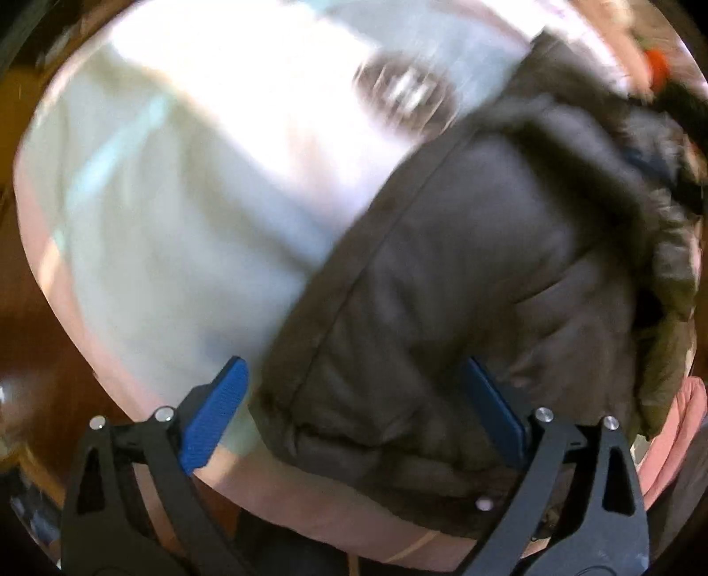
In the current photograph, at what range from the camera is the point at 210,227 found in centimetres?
16.1

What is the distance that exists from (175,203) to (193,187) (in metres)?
0.017

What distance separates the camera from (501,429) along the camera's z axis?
2.97 inches

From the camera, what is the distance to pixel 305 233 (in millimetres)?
174

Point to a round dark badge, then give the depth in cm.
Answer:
(405, 93), 18.2 cm

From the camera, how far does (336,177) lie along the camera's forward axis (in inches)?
6.94

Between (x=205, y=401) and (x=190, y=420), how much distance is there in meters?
0.011

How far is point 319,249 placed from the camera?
176 millimetres

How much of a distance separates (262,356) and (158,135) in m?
0.190

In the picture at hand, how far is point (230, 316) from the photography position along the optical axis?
0.538 feet

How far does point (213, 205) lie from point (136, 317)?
10.0cm

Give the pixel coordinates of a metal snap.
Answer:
(484, 504)

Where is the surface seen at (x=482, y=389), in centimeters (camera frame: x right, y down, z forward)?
(5.2, 4.1, 9.4)

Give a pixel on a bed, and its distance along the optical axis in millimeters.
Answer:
(146,248), 150 millimeters

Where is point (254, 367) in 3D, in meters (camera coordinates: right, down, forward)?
(-0.066, 0.055, 0.168)

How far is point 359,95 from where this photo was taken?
0.176 metres

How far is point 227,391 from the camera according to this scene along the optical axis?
0.094 meters
